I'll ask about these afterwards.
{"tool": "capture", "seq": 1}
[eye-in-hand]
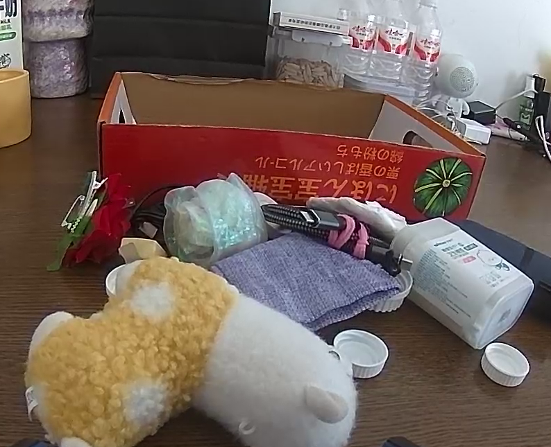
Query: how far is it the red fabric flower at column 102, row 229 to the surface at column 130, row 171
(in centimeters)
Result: 9.4 centimetres
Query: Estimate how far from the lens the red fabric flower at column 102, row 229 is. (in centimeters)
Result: 29.5 centimetres
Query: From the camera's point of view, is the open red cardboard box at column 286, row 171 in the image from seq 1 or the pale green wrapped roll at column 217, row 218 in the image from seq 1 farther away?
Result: the open red cardboard box
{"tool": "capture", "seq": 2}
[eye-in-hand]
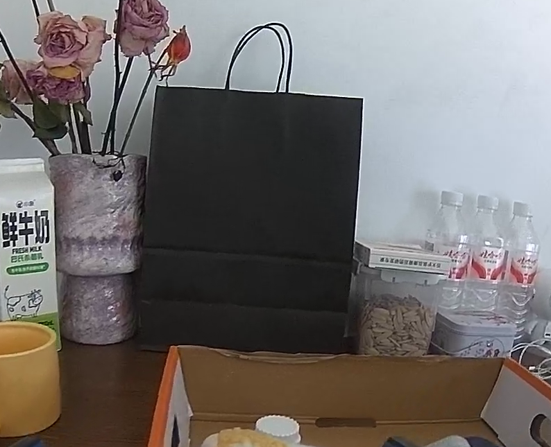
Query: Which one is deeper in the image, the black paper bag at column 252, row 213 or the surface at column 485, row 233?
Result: the surface at column 485, row 233
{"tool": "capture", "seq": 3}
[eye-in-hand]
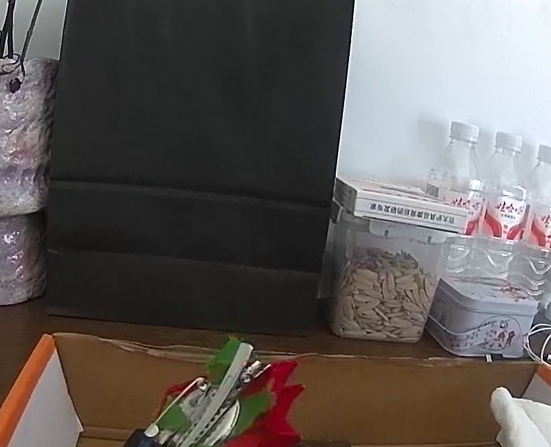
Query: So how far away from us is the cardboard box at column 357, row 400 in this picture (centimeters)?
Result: 30.7 centimetres
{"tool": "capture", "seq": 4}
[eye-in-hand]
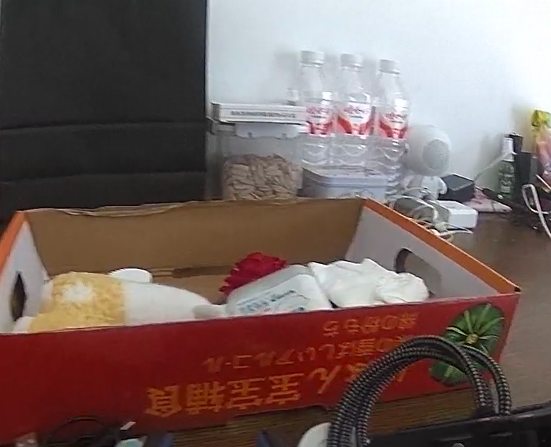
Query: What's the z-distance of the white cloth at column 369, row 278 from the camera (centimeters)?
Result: 35.5 centimetres
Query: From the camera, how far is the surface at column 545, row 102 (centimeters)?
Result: 89.7 centimetres
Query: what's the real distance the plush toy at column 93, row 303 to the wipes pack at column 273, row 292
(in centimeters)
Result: 11.2 centimetres
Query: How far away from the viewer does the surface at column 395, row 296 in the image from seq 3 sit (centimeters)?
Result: 48.6 centimetres
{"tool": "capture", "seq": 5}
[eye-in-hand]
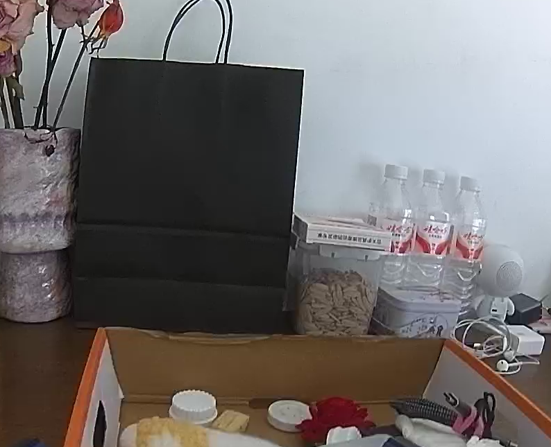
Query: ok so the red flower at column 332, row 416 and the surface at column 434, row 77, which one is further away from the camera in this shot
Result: the surface at column 434, row 77
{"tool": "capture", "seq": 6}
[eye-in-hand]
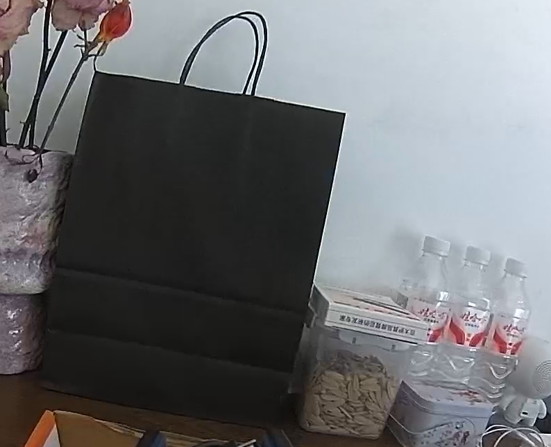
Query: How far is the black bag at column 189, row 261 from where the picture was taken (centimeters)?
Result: 49.4 centimetres
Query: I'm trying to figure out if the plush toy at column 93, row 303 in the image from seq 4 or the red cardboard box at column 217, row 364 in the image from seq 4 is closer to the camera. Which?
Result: the red cardboard box
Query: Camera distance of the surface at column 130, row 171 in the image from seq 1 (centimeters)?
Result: 37.9 centimetres
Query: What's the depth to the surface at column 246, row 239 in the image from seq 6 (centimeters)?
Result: 49.8 centimetres
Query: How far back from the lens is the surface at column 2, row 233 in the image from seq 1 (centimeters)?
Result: 34.4 centimetres
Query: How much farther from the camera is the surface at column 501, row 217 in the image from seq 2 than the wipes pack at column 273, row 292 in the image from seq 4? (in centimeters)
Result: 41.6 centimetres
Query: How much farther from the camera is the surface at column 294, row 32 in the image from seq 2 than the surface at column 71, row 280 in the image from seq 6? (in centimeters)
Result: 23.4 centimetres
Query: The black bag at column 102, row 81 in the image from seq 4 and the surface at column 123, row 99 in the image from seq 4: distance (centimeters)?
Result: 3.4 centimetres
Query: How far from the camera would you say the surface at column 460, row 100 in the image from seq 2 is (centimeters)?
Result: 74.3 centimetres
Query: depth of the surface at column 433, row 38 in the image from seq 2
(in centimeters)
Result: 73.1 centimetres
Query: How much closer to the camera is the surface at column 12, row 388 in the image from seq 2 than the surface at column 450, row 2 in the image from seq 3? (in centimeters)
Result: 18.3 centimetres
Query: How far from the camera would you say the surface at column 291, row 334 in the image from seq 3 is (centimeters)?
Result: 48.3 centimetres
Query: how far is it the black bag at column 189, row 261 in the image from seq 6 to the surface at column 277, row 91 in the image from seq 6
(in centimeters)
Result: 23.9 centimetres
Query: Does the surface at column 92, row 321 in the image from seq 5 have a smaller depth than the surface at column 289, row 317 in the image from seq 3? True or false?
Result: false
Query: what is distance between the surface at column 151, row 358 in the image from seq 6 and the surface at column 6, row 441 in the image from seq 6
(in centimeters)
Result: 17.1 centimetres
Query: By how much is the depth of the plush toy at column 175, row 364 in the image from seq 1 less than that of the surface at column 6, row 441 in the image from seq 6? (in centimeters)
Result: 16.4 centimetres
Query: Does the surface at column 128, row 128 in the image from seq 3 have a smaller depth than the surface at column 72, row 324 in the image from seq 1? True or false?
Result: false
